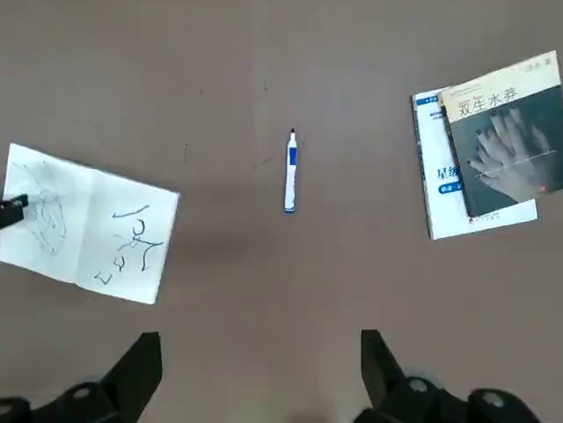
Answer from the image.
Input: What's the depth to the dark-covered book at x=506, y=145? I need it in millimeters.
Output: It's roughly 523 mm from the lens.
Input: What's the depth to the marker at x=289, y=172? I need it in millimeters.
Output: It's roughly 554 mm from the lens.
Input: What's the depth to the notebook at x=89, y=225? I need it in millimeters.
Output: It's roughly 580 mm from the lens.
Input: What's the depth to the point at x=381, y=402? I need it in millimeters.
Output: It's roughly 101 mm from the lens.
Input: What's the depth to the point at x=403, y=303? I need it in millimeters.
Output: It's roughly 607 mm from the lens.
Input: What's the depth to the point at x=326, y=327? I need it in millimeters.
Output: It's roughly 620 mm from the lens.
